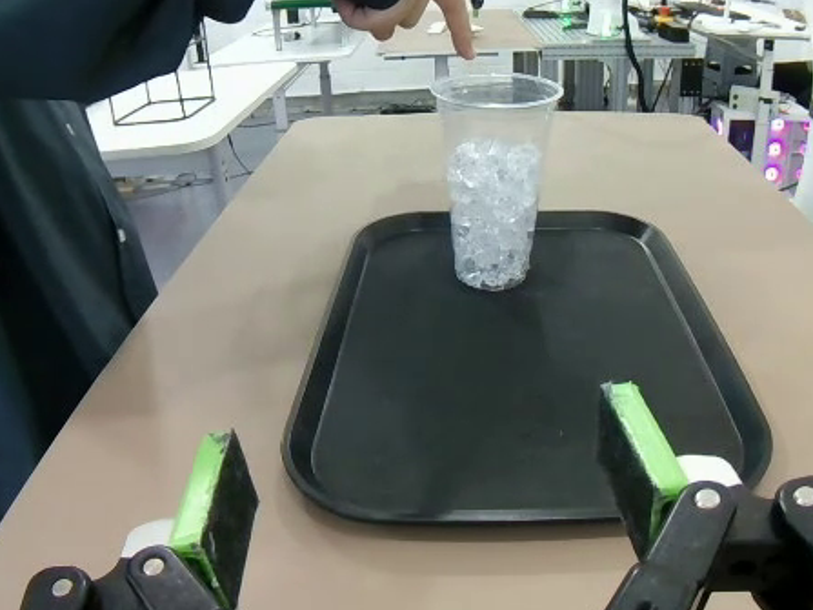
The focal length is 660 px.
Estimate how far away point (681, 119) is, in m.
0.865
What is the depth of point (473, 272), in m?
0.483
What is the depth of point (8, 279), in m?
0.409
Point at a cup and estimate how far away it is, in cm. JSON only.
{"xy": [495, 115], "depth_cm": 41.6}
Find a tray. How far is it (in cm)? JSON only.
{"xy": [446, 406], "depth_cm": 37.7}
